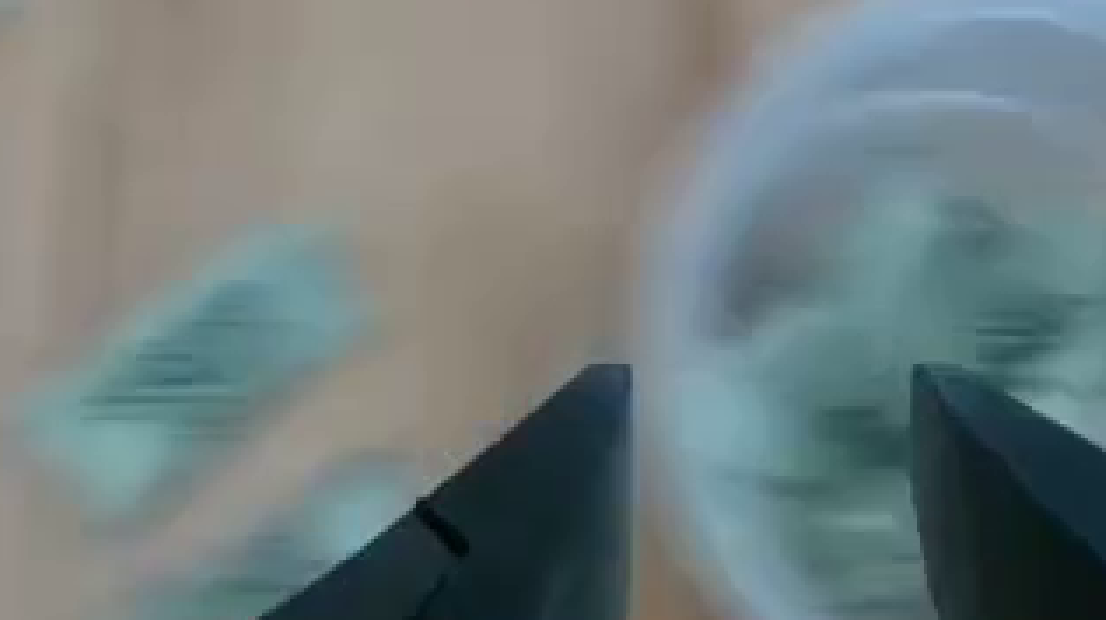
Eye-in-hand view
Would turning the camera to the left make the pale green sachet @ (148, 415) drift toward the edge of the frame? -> no
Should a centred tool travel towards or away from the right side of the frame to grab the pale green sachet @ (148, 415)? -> away from
